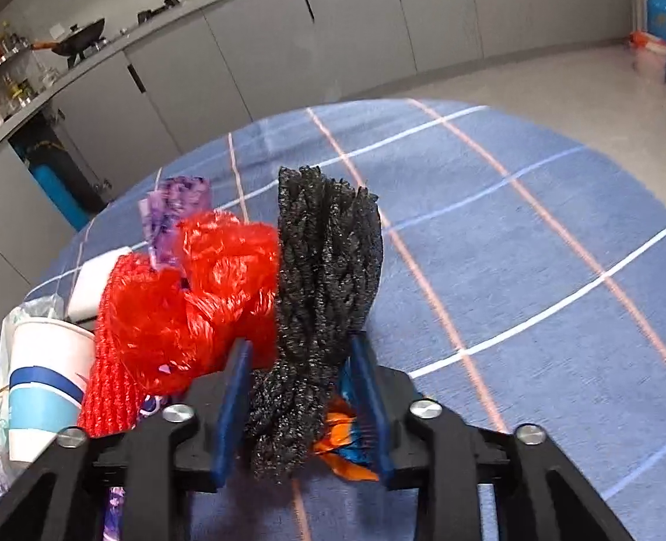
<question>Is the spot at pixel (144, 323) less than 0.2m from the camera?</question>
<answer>Yes.</answer>
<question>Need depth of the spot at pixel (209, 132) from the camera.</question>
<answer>1.537m.</answer>
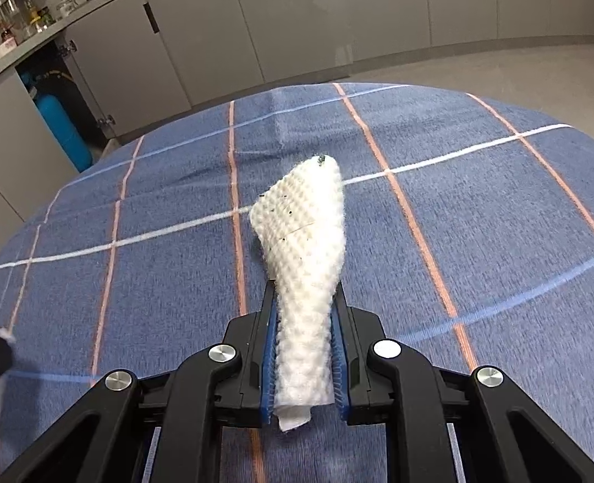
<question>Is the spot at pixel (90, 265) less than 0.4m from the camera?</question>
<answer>Yes.</answer>
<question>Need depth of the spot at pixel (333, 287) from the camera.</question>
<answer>0.106m.</answer>
